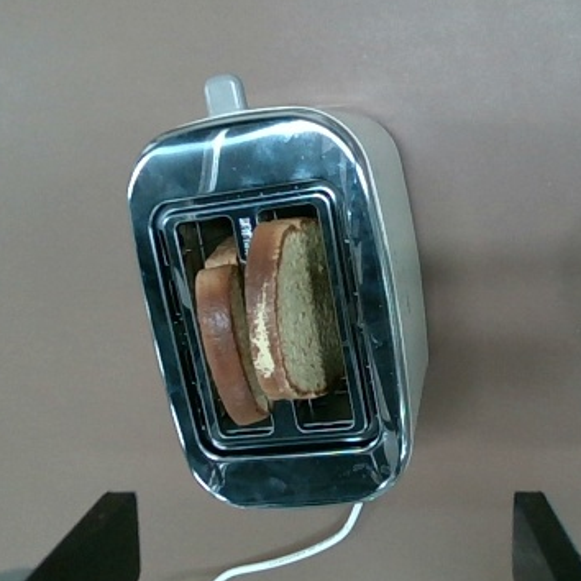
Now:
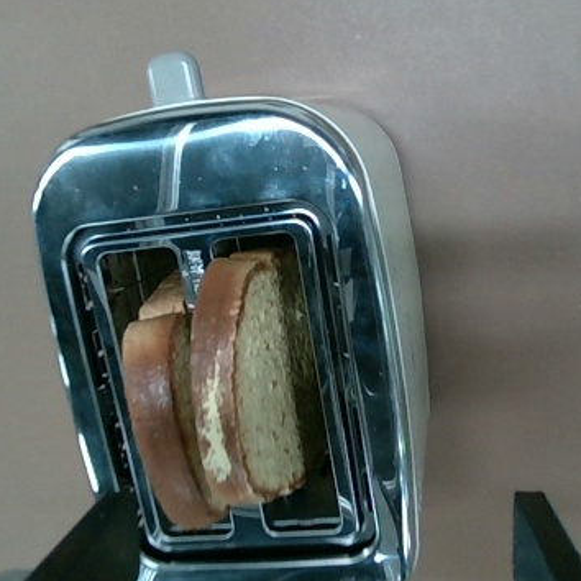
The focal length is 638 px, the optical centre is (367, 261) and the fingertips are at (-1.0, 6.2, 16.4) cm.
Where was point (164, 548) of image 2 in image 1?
[222, 447]
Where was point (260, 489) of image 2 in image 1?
[294, 386]
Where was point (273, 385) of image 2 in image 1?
[302, 315]
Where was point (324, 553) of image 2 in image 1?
[341, 446]
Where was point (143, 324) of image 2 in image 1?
[209, 270]
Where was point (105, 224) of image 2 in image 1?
[181, 200]
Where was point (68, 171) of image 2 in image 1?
[153, 163]
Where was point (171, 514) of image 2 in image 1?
[230, 410]
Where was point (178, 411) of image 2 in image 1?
[235, 332]
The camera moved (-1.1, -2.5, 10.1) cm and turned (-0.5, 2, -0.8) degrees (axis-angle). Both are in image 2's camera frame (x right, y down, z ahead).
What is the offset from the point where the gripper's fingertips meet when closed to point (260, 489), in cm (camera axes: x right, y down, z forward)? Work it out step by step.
In image 1: (294, 386)
Lens distortion: small
With the camera's turn undone = (294, 386) rotated by (0.5, -2, 0.8) degrees = (270, 380)
Parallax in y = 380 - 489 = -109 px
Pixels from centre = 380 - 261 = 119 px
Depth = (focal length · move down - pixels from centre · move ahead) / parallax = (638 · (-2.5) - 119 · 10.1) / (-109) = (-1595 - 1201.9) / (-109) = -2796.9 / (-109) = 25.7 cm
Right of the camera = (x - centre x) · depth / focal length = (260 - 367) · 25.7 / 638 = -4.3 cm
Down from the camera = (y - centre y) · depth / focal length = (489 - 261) · 25.7 / 638 = 9.2 cm
From the fingertips = (right, down, depth) - fingertips = (-4.3, 9.2, 25.7) - (-1.0, 6.2, 16.4) = (-3.3, 3.0, 9.3) cm
Between the fingers? no
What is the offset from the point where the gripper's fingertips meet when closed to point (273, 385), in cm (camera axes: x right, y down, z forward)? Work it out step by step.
In image 1: (302, 315)
Lens distortion: small
With the camera's turn undone = (302, 315) rotated by (0.5, -2, 0.8) degrees = (279, 309)
Parallax in y = 309 - 385 = -76 px
Pixels from centre = 309 - 261 = 48 px
Depth = (focal length · move down - pixels from centre · move ahead) / parallax = (638 · (-2.5) - 48 · 10.1) / (-76) = (-1595 - 484.8) / (-76) = -2079.8 / (-76) = 27.4 cm
Right of the camera = (x - centre x) · depth / focal length = (273 - 367) · 27.4 / 638 = -4.0 cm
Down from the camera = (y - centre y) · depth / focal length = (385 - 261) · 27.4 / 638 = 5.3 cm
From the fingertips = (right, down, depth) - fingertips = (-4.0, 5.3, 27.4) - (-1.0, 6.2, 16.4) = (-3.0, -0.9, 11.0) cm
Between the fingers? no
